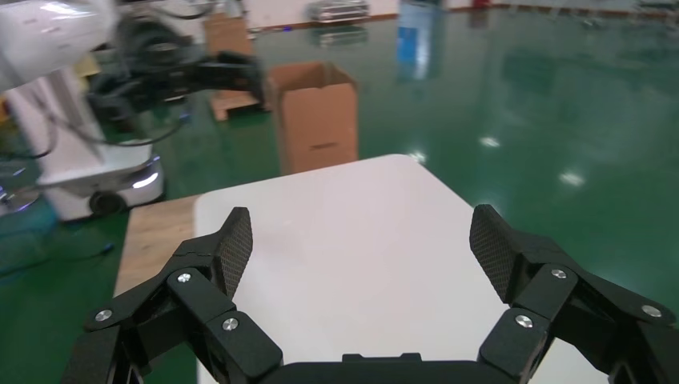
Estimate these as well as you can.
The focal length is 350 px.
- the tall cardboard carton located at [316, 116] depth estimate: 1292 mm.
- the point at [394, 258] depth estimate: 663 mm.
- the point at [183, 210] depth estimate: 1962 mm.
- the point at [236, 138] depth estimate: 2963 mm.
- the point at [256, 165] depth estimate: 2535 mm.
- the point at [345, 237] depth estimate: 722 mm.
